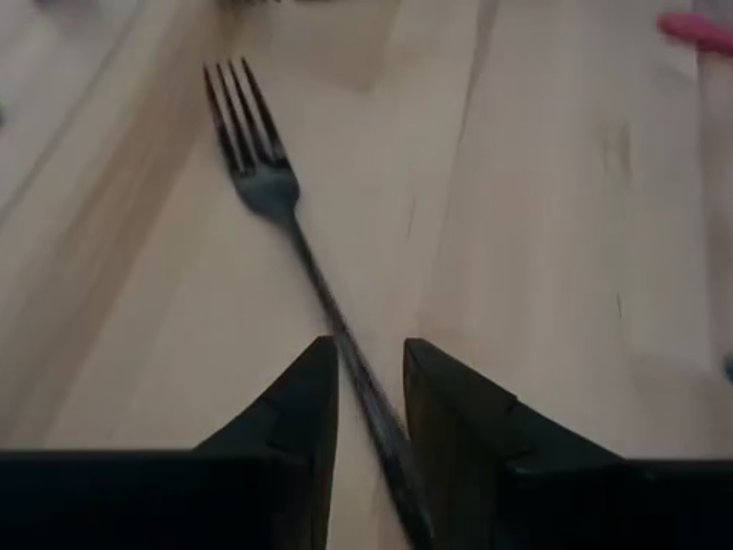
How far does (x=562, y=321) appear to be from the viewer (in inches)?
8.48

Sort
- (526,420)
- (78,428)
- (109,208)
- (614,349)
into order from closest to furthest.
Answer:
(526,420), (78,428), (109,208), (614,349)

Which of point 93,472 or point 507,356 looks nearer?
point 93,472

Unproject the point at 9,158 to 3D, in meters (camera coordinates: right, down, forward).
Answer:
(-0.137, -0.045, 0.181)

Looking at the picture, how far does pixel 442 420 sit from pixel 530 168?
192 millimetres

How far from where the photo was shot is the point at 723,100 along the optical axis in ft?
1.00

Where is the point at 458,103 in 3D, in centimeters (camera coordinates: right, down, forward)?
(4.6, -8.6, 25.1)

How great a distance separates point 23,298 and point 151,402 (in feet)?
0.19

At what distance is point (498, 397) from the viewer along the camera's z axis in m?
0.08

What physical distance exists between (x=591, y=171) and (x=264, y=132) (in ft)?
0.54

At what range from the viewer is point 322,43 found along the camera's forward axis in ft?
0.80

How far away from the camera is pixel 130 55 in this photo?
21.3 centimetres

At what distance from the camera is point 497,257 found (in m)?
0.22

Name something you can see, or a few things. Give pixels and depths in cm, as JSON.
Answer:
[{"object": "dark grey fork", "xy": [260, 165], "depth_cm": 20.1}]

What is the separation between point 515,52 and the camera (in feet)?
0.91

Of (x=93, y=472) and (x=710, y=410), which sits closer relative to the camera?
(x=93, y=472)

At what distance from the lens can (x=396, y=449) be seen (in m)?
0.17

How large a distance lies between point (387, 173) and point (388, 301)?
61mm
